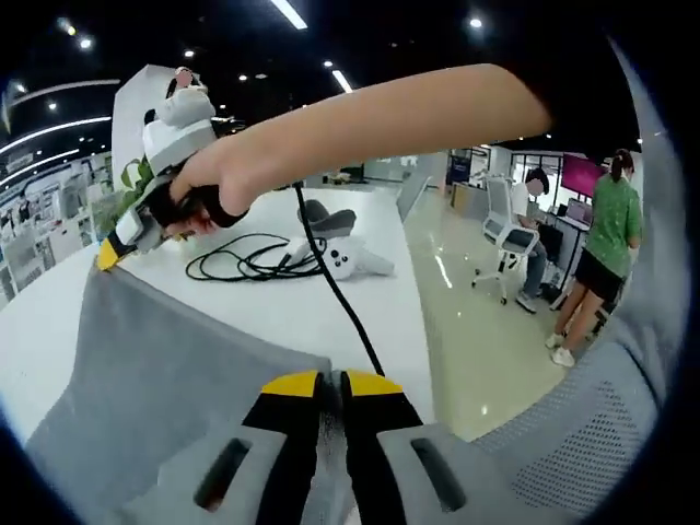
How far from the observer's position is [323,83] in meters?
3.67

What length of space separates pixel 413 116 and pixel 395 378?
0.806 ft

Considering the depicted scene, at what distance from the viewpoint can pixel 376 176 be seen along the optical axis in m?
6.28

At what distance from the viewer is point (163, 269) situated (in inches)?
16.14

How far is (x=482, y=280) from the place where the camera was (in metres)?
2.07

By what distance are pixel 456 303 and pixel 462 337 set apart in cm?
42.4

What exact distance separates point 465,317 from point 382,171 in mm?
5574

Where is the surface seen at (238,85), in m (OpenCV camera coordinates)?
(-1.950, -3.446, 3.116)

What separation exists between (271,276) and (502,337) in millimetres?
1683

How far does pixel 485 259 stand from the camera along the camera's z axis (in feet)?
8.30

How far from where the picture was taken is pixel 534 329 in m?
1.35

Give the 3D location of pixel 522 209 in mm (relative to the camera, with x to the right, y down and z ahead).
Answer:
(1454, -449, 1389)

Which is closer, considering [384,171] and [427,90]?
[427,90]

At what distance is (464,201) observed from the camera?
449.6 cm

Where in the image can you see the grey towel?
(153, 383)

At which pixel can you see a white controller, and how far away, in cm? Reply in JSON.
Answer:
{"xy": [348, 260], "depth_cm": 42.1}

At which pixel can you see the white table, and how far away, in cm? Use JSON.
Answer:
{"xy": [284, 312], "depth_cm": 33.1}

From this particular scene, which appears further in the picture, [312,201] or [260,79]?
[260,79]

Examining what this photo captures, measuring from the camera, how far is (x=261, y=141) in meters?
0.13

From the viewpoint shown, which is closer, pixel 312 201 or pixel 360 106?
pixel 360 106
